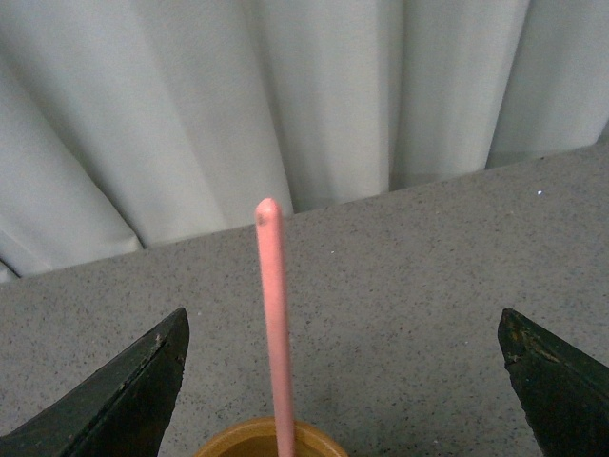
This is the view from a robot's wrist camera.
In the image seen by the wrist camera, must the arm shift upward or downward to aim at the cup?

down

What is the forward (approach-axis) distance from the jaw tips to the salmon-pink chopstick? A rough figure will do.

approximately 23 millimeters

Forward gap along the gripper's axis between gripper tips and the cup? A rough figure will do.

approximately 16 millimeters

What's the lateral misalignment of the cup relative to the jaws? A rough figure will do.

29 millimeters to the left

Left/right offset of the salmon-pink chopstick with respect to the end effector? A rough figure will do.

18 millimeters to the left

